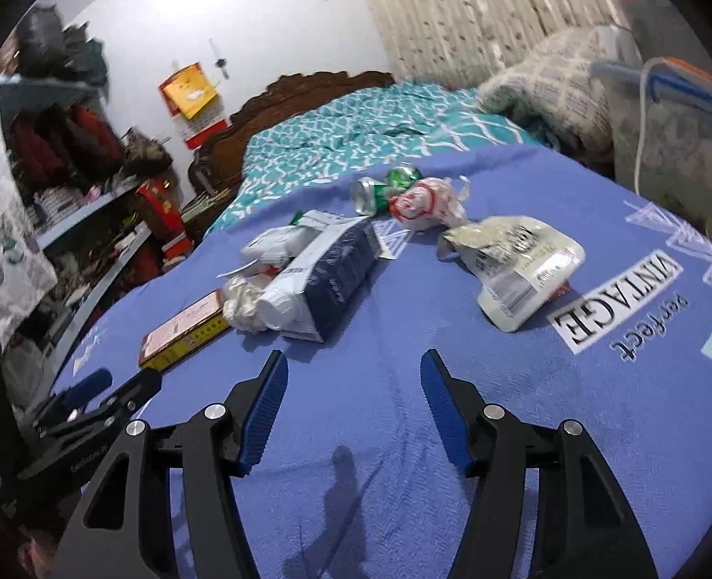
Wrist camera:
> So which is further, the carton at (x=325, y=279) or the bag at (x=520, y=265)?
The farther one is the carton.
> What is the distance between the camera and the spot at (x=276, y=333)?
I'd say 23.9 centimeters.
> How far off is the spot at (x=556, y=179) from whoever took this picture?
30.6 centimeters, roughly.
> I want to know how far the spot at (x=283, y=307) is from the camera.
About 18.9 centimeters from the camera.
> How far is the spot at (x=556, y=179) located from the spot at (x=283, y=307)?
Estimated: 39.1 centimeters.
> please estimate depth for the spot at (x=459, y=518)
I'd say 9.1 centimeters.
